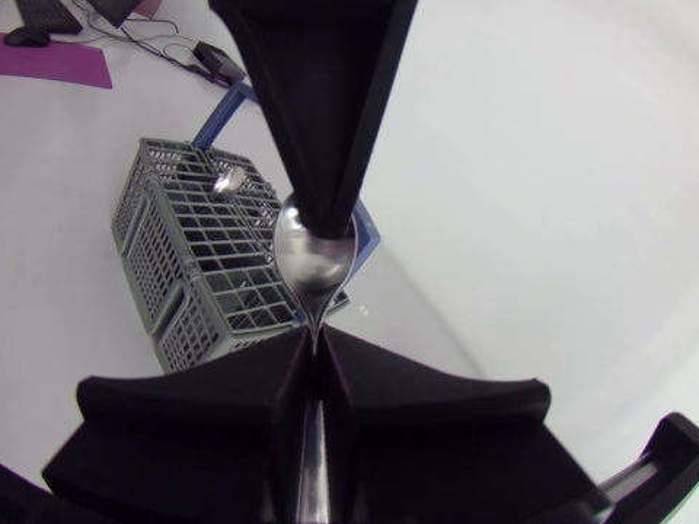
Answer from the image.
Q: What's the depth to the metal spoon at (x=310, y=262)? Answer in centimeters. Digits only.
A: 10.2
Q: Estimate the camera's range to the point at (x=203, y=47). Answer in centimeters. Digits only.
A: 91.3
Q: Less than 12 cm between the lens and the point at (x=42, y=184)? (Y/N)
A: N
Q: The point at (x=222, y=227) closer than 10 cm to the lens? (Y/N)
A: N
